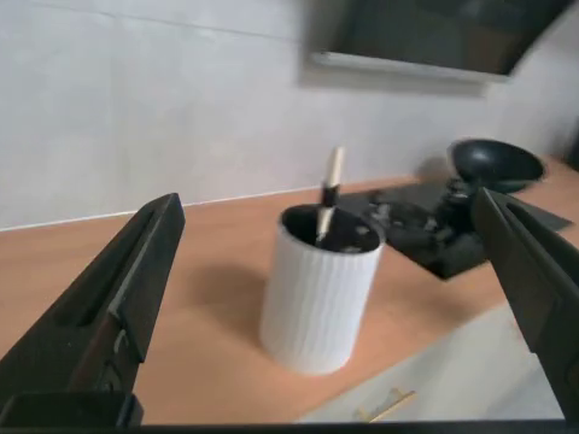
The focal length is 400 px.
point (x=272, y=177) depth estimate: 40.5in.
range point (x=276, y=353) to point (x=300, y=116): 25.4in.
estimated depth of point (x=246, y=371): 19.4in.
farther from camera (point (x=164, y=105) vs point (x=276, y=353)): Point (x=164, y=105).
